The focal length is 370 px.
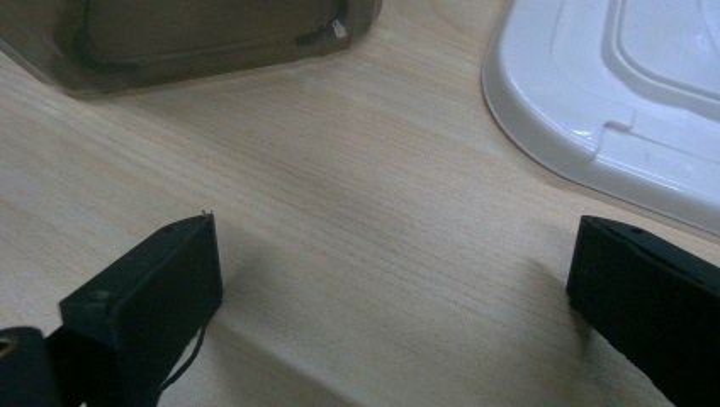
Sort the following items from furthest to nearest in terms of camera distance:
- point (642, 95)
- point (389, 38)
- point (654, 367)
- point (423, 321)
point (389, 38)
point (642, 95)
point (423, 321)
point (654, 367)

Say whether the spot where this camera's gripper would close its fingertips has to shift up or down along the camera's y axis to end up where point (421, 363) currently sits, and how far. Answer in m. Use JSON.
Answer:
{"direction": "down", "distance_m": 0.032}

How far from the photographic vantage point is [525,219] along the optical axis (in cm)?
11.1

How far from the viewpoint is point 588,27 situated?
0.132 m

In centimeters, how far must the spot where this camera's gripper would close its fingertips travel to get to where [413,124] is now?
4.0

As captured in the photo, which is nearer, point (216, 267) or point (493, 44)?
point (216, 267)

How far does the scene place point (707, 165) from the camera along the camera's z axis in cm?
10.5

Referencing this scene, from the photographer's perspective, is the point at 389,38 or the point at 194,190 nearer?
the point at 194,190

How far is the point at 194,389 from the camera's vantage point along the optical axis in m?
0.089

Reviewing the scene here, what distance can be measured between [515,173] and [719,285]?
0.064 meters

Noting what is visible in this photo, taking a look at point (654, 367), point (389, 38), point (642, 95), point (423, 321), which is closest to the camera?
point (654, 367)

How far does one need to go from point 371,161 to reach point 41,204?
0.102 meters

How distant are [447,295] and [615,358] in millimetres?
44

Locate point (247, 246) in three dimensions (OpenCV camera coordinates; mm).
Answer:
(-32, 12, 106)

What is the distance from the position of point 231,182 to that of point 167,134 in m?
0.031

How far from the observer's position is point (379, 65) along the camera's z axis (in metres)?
0.139

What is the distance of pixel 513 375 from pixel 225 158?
10.4 cm

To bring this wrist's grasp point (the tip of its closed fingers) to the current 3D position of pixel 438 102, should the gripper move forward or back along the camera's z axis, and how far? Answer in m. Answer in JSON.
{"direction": "forward", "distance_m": 0.019}

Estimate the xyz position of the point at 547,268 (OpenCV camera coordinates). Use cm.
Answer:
(5.4, 1.8, 10.4)

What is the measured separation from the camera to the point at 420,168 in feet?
0.389

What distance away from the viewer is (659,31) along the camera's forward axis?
129mm

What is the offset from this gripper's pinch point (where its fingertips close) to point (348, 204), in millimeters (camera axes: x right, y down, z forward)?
(-12, -8, 0)

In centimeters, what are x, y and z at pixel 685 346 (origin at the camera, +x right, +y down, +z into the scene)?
(5.6, 2.4, 6.3)

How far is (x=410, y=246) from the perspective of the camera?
10.6 centimetres

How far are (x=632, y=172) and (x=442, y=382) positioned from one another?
8.0cm

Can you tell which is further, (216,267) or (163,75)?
(163,75)

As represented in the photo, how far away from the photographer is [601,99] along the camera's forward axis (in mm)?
115
